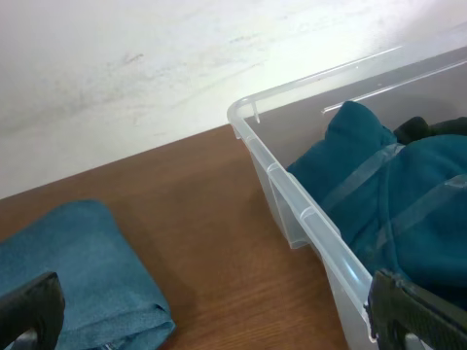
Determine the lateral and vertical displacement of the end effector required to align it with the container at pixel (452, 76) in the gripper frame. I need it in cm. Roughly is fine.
Right by 25 centimetres and up by 2 centimetres.
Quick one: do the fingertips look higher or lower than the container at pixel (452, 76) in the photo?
Lower.
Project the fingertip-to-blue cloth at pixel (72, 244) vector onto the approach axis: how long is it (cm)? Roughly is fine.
About 19 centimetres.
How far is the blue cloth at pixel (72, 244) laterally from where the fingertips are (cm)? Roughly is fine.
Left by 15 centimetres.
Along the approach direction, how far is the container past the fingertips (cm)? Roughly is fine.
About 28 centimetres.
